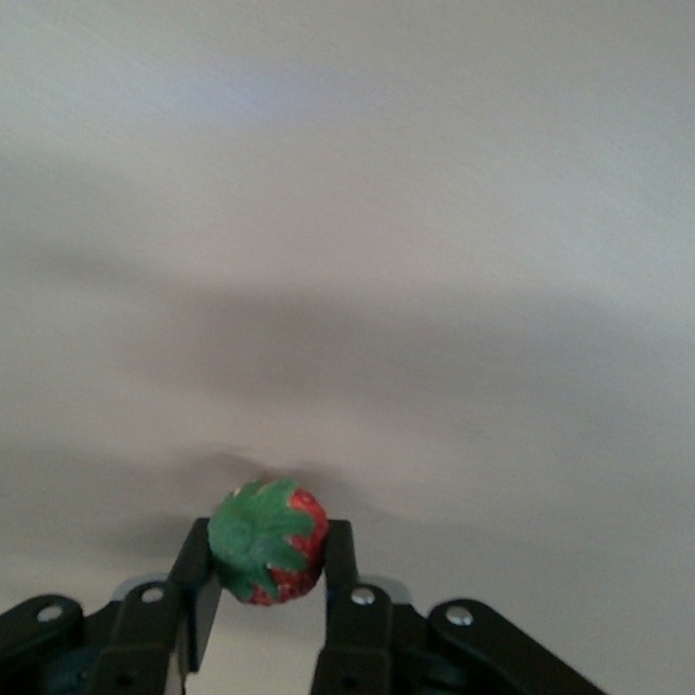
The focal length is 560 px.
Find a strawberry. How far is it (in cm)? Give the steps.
Pixel: (268, 542)
Edges: (252, 482), (289, 600)
Size in the image = √((289 - 252)² + (600 - 482)²) = 124 px
Actual size ≈ 2.9 cm
Distance from the camera = focal length × actual size / size in the image = 560 × 2.9 / 124 = 13.1 cm
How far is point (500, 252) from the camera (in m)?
0.15
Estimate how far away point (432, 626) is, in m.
0.11
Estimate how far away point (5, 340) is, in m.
0.15
